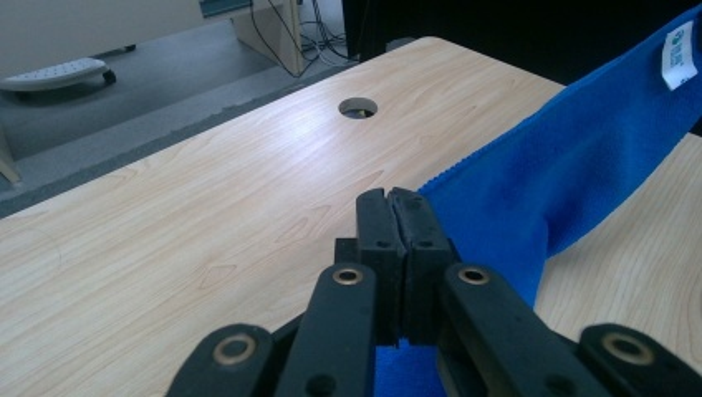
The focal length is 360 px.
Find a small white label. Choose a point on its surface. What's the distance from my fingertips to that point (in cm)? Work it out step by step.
Where the fingertips would meet: pixel (384, 219), depth ≈ 11.2 cm
Small white label: pixel (679, 70), depth ≈ 19.5 cm
Forward = object depth − fingertip depth = 19.5 − 11.2 = 8.3 cm
Right of the fingertips ≈ 17.0 cm
Down from the fingertips ≈ -7.7 cm
Distance = √(forward² + right² + down²) = √(8.3² + 17.0² + (-7.7)²) = 20.4 cm
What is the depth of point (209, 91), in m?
1.575
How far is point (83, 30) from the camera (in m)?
1.130
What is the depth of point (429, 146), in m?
0.399
